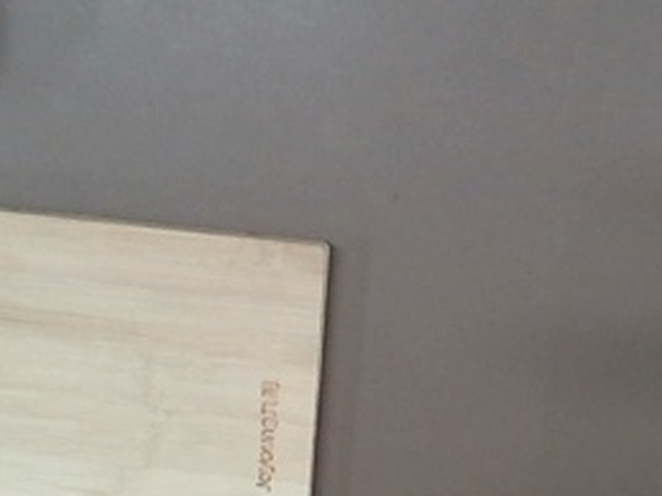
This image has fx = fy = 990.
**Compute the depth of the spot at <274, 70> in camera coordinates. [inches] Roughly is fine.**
Around 22 in.

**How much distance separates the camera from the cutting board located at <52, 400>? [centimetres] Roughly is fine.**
Estimated at 61 cm.

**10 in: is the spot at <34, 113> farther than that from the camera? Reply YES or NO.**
YES

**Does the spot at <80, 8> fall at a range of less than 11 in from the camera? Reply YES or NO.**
NO

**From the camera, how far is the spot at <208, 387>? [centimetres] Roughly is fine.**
Its depth is about 60 cm.

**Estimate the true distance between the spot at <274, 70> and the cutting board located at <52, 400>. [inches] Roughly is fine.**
About 9 in.

